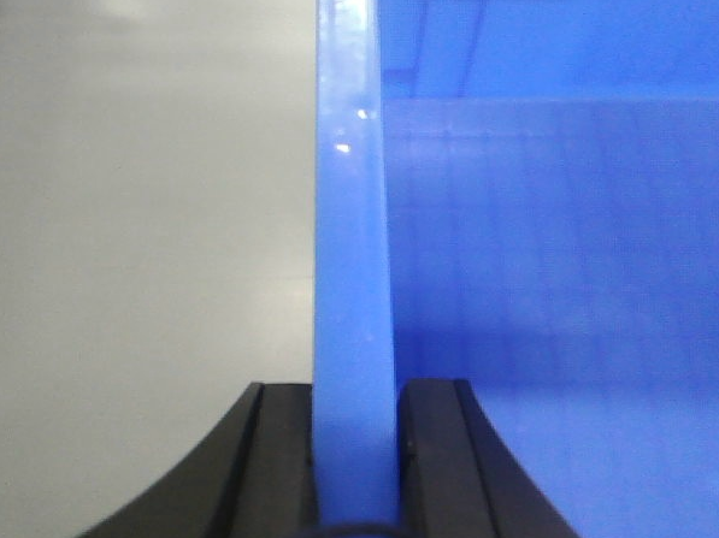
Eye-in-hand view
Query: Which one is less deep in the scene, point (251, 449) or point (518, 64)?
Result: That would be point (251, 449).
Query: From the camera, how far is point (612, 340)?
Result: Close to 11.2 inches.
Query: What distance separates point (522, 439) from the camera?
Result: Around 10.7 inches.
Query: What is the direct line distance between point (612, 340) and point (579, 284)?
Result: Somewhere around 1.2 inches.
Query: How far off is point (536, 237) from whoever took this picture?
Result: It's about 12.0 inches away.
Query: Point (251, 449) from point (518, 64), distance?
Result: Somewhere around 10.2 inches.
